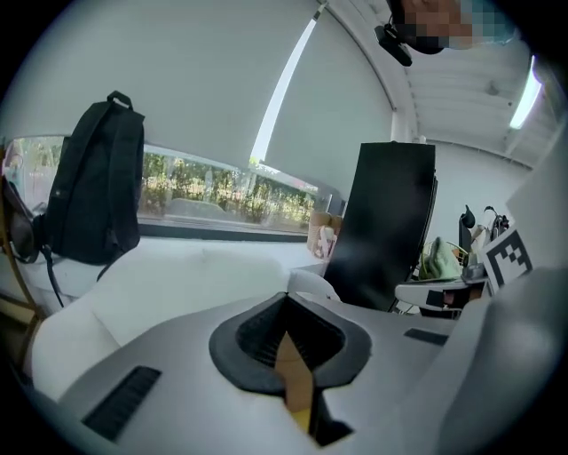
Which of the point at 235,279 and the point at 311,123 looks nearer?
the point at 235,279

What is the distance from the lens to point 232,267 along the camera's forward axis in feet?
0.936

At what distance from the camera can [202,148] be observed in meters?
0.437

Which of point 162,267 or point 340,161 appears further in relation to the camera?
point 340,161

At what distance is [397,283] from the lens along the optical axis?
0.416 metres

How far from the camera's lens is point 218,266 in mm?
269

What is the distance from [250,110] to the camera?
47.3 centimetres

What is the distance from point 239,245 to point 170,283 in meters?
0.455

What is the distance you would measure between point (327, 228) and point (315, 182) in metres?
0.288

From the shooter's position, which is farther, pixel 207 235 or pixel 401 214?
pixel 207 235

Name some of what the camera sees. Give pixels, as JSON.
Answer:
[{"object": "bag", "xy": [293, 374]}]

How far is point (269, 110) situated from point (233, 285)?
0.724m

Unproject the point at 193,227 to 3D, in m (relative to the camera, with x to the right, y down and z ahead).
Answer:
(-0.415, 0.005, 0.542)

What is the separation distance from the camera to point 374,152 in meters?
0.510

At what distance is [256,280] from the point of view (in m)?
0.312

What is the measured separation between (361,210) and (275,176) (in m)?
0.496

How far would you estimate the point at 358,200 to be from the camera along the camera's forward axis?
0.569m

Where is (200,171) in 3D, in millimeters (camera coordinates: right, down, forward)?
(-406, -263, 551)
